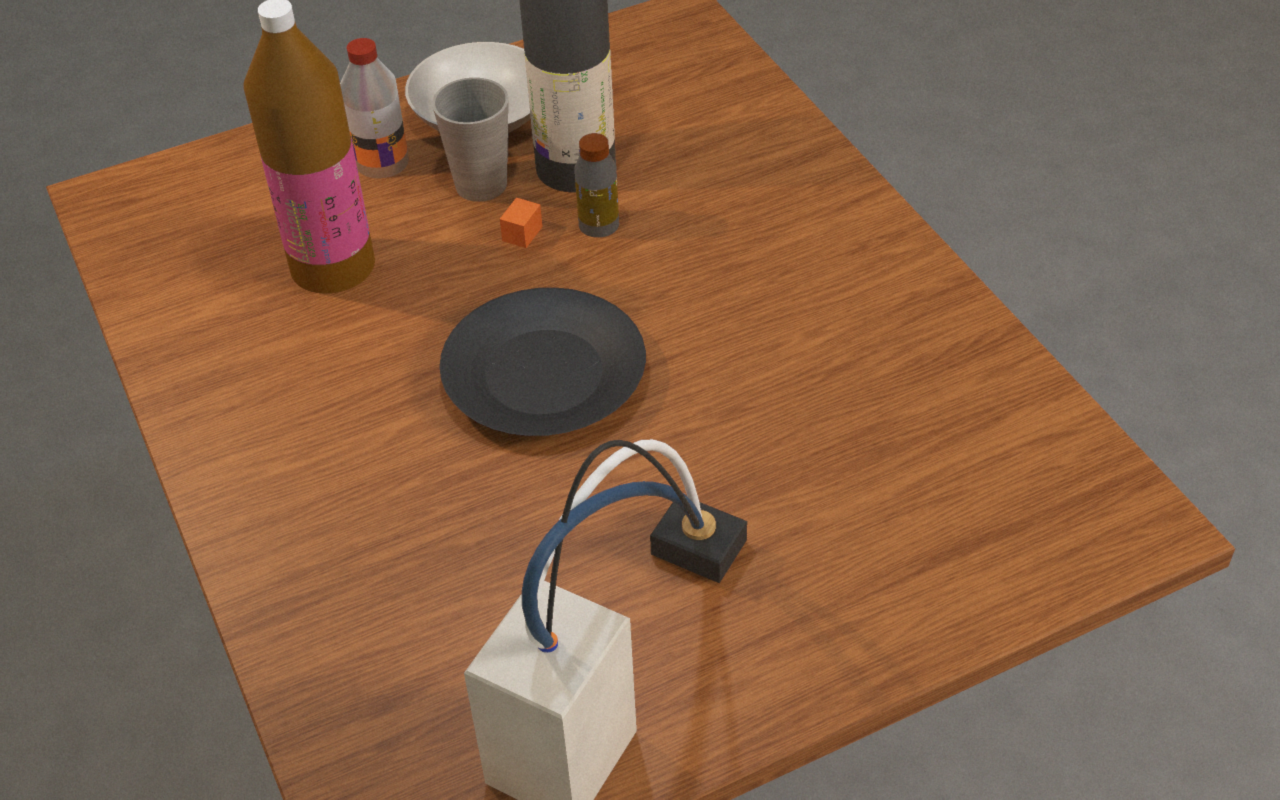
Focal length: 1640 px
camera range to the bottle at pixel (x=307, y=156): 1.55 m
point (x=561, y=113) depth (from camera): 1.69 m
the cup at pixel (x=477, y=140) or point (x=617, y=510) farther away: the cup at pixel (x=477, y=140)
